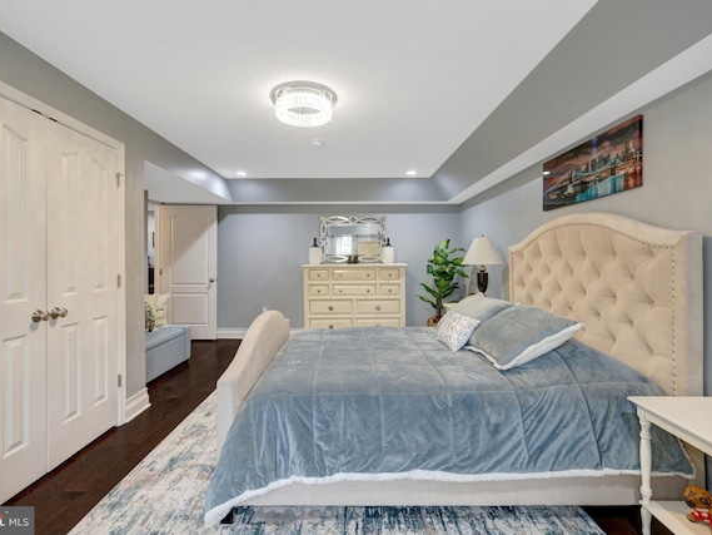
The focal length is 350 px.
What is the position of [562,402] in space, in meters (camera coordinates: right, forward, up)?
(0.96, 1.67, -0.63)

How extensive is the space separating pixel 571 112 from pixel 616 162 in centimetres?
40

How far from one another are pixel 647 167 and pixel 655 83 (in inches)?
17.0

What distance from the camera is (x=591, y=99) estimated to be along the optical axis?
6.13 ft

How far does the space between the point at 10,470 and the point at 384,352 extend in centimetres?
209

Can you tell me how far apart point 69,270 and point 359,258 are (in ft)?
11.8

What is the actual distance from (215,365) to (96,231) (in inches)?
90.3

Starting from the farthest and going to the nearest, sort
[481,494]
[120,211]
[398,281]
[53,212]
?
[398,281] → [120,211] → [53,212] → [481,494]

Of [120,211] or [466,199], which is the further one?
[466,199]

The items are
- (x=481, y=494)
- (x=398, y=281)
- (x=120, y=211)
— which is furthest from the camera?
(x=398, y=281)

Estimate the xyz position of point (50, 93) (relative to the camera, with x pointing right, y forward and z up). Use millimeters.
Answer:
(-1776, 1996, 1011)

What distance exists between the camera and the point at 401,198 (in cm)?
500

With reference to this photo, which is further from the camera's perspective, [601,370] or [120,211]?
[120,211]

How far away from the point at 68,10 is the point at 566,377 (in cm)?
290

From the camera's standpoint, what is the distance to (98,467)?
209cm

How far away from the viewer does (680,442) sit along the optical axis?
162 cm

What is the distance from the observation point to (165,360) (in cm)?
378

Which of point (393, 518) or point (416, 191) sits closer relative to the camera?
point (393, 518)

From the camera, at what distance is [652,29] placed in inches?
55.6

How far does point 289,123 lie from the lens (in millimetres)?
2423

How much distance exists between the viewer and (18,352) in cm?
181

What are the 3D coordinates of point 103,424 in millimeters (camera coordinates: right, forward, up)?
(-1812, 2469, -1119)

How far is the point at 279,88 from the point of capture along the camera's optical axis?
7.43 feet
